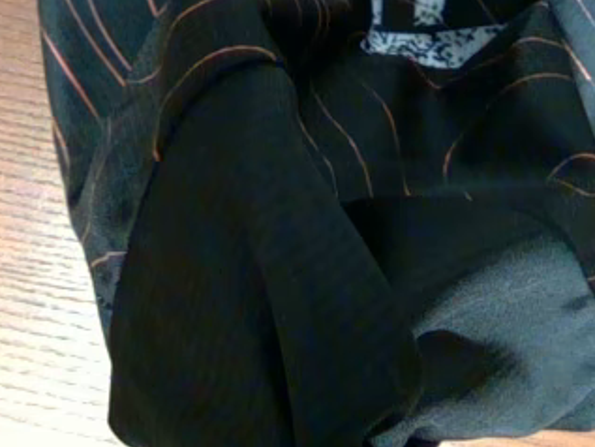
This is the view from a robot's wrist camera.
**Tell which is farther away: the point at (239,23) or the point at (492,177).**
the point at (492,177)

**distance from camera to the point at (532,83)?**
18.2 centimetres

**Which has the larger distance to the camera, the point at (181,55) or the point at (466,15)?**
the point at (466,15)

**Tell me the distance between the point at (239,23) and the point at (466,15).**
7.1 centimetres

